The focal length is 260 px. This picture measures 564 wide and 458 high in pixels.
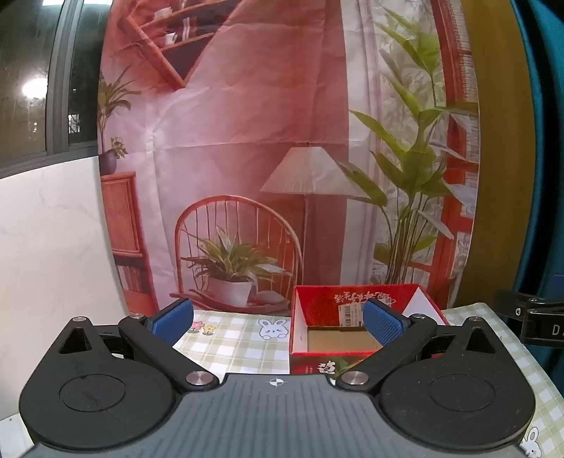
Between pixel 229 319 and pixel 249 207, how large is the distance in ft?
0.988

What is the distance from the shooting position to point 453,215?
593 mm

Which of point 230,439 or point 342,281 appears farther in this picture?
point 342,281

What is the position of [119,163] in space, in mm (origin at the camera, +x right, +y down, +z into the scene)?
(-516, -243, 731)

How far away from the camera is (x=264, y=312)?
77.5 centimetres

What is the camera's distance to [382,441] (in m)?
0.037

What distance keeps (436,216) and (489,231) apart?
0.670ft

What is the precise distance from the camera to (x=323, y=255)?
70.0 centimetres

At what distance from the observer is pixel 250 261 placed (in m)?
0.729

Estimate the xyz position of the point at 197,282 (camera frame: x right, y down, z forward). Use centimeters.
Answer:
(-24.8, 14.4, 80.1)

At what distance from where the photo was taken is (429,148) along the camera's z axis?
0.551 meters

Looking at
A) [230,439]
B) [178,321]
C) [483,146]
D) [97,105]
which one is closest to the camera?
[230,439]

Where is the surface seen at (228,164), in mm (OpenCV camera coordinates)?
(-123, -188, 659)

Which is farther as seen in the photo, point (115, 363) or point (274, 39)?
point (274, 39)

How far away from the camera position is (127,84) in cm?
63.6

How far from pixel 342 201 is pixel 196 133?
42.4 cm

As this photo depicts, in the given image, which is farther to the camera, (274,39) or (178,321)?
(274,39)

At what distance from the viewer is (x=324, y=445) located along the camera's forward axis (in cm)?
3.8

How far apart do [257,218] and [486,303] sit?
0.803 m

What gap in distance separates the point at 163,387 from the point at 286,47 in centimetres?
70.3

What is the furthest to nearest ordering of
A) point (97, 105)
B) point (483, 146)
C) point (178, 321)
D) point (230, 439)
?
point (97, 105) > point (483, 146) > point (178, 321) > point (230, 439)

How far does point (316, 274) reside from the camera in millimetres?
724

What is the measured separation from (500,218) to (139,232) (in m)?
1.149
